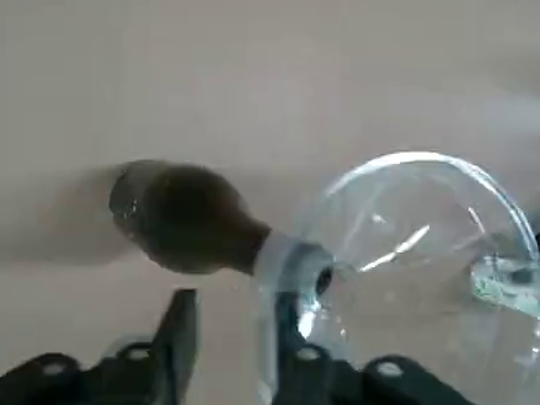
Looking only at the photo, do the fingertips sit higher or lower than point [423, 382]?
higher
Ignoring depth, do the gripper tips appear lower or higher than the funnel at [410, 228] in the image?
lower
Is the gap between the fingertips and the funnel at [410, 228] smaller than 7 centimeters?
no
